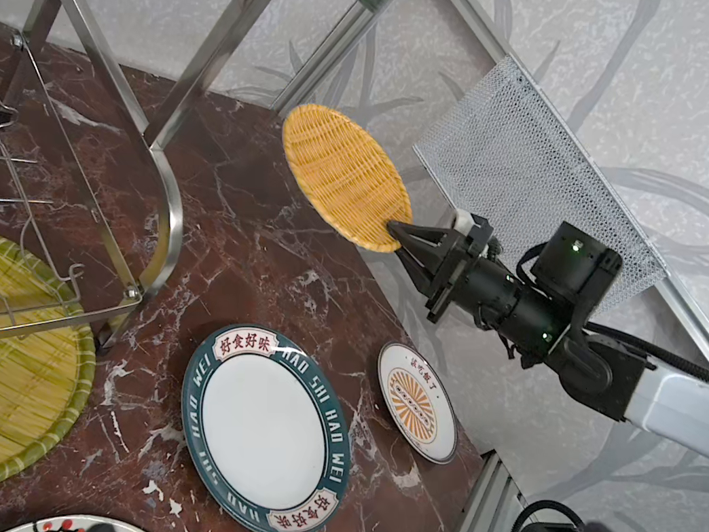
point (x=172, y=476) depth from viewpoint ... 359 mm
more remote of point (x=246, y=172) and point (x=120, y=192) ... point (x=246, y=172)
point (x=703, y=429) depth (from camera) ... 384 mm
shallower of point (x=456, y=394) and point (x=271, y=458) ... point (x=271, y=458)
